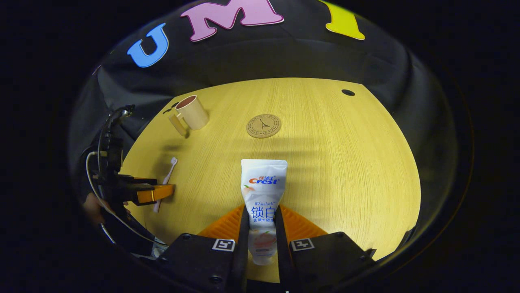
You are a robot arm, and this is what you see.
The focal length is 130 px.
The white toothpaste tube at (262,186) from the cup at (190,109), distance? 0.333 m
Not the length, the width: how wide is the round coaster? 0.090 m
